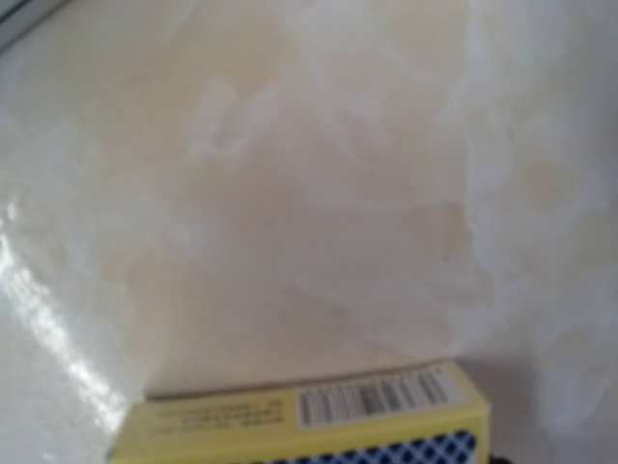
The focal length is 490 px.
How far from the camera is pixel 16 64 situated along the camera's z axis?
0.08m

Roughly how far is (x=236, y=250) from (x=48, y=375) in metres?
0.05

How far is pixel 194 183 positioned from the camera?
8.9cm

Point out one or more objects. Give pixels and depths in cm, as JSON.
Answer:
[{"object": "blue card deck", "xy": [319, 425], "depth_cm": 7.9}]

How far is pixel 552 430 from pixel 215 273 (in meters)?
0.08

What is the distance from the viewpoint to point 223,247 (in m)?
0.09

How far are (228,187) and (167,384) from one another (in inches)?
1.66

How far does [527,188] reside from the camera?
91 mm

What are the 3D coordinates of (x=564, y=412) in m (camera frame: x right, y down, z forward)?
(0.059, 0.040, 0.100)

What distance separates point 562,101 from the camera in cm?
8.8

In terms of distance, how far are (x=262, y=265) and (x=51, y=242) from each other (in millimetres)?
42

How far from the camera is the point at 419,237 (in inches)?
3.62

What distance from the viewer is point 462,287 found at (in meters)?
0.09

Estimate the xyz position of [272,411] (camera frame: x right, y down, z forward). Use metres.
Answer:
(-0.006, 0.032, 0.086)

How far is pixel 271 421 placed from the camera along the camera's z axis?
0.270 ft
